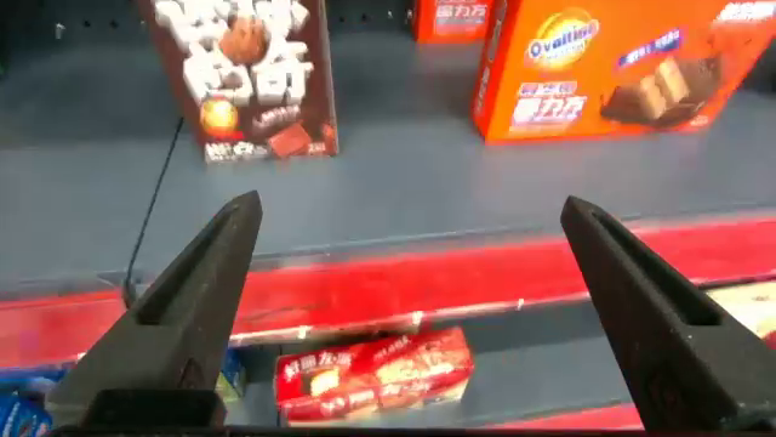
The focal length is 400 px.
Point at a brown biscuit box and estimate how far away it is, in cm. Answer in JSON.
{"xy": [243, 73], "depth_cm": 24.2}
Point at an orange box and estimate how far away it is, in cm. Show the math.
Position in the image: (606, 67)
Opposite edges: (479, 72), (748, 72)
Apparent span = 748 − 479 = 269 px
True span ≈ 17.9 cm
Depth = focal length × true span ÷ apparent span = 400 × 17.9 ÷ 269 = 26.6 cm
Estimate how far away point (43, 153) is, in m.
0.278
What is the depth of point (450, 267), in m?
0.222
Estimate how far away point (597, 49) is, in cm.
24.2
